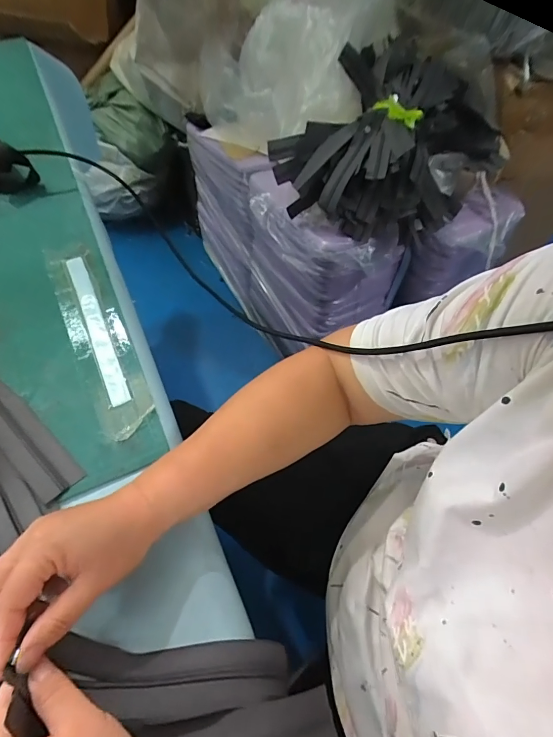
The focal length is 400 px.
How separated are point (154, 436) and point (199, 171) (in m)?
1.09

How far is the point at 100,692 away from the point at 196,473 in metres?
0.15

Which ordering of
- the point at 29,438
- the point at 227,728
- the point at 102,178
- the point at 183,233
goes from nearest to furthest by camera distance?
the point at 227,728
the point at 29,438
the point at 102,178
the point at 183,233

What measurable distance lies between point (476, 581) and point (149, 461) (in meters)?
0.27

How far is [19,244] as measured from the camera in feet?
1.64

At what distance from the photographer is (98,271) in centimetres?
48.2

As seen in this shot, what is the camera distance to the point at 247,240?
1138mm

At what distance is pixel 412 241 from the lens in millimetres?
944

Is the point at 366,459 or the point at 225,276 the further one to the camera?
the point at 225,276

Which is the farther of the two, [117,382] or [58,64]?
[58,64]

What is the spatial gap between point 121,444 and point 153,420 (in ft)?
0.12

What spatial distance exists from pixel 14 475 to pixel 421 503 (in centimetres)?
34.1

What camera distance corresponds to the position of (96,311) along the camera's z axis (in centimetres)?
45.0

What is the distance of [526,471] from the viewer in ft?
0.75

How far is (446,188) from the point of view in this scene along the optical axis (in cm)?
87.1

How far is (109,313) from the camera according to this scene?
1.481 ft

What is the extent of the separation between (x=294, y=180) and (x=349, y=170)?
131 millimetres

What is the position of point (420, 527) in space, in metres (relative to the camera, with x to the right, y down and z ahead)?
(0.101, 0.111, 0.280)

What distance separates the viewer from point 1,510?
1.098 feet

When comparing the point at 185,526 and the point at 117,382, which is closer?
the point at 185,526

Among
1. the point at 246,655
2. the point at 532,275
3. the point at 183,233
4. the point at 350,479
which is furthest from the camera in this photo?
the point at 183,233

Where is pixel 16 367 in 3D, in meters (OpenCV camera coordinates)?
(-0.268, -0.001, 0.413)

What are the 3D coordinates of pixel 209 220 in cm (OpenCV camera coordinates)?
(-22.3, -48.9, 132.3)
